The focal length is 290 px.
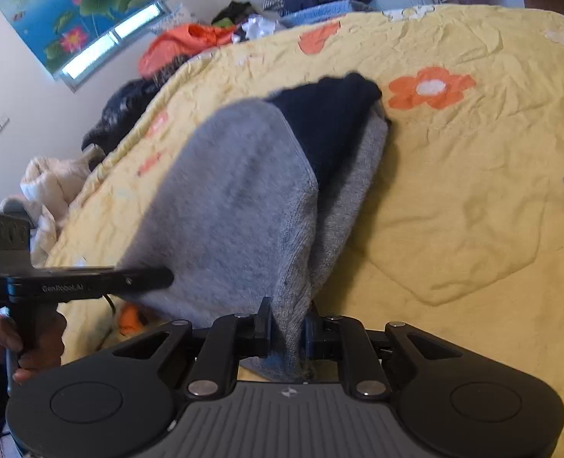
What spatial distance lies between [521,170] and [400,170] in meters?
0.10

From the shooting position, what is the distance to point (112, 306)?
0.892ft

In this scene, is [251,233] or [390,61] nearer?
[251,233]

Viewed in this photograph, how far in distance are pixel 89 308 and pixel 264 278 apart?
0.29m

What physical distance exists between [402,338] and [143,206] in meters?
0.38

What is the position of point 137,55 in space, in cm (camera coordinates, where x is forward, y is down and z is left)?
(181.9, -143.6, 119.4)

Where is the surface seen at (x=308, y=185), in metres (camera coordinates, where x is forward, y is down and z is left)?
(0.156, -0.024, -0.015)

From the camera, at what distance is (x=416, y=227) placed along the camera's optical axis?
16.7cm

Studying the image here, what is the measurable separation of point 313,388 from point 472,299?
0.12 m

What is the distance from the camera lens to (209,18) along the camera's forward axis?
85.01 inches

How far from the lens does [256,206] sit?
0.18m

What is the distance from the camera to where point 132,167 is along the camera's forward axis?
500mm

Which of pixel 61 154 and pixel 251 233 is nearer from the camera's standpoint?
pixel 251 233

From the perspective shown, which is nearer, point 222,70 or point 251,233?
point 251,233

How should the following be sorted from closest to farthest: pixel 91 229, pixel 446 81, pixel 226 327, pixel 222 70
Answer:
pixel 226 327
pixel 446 81
pixel 91 229
pixel 222 70

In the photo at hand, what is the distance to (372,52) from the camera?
1.134 ft

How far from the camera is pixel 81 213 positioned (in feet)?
1.72

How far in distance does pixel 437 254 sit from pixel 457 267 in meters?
0.01

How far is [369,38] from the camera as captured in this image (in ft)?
1.23

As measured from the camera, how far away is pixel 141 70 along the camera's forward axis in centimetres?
100.4

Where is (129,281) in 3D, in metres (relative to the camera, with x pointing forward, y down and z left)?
(0.193, 0.039, 0.117)

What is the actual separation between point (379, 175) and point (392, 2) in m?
1.63

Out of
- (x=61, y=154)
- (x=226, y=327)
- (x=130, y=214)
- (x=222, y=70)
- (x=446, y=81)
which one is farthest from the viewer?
(x=61, y=154)
